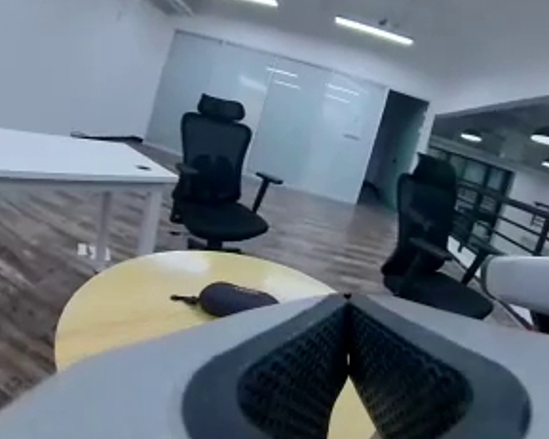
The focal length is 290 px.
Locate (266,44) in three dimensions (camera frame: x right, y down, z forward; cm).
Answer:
(-26.8, -324.7, 482.3)

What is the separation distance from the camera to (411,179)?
1.52m

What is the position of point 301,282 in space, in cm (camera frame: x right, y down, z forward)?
(6.6, 16.5, 76.3)

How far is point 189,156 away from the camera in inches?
74.16

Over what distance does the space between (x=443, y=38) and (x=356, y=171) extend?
10.197 ft

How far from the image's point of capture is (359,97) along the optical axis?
15.795 feet

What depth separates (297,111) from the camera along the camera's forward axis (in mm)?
5062

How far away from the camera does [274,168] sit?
539.4 centimetres

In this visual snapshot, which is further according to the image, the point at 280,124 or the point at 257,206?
the point at 280,124

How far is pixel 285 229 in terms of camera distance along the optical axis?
3303 mm

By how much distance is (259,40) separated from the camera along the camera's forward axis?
4828mm

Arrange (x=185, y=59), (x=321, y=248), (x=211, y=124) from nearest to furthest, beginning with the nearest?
(x=211, y=124) → (x=321, y=248) → (x=185, y=59)

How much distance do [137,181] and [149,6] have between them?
4.95 metres

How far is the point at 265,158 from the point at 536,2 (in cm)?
492.2

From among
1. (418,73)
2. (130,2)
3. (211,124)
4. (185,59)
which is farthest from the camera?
(185,59)

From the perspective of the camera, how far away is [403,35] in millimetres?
3379

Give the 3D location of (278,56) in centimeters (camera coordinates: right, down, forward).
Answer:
(-3.5, -302.1, 484.5)

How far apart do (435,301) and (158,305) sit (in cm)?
123.9

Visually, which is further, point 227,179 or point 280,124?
point 280,124

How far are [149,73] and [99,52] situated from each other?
54.12 inches

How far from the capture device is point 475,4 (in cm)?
279.1

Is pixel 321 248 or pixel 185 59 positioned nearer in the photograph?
pixel 321 248

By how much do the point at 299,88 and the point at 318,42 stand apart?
3.168ft
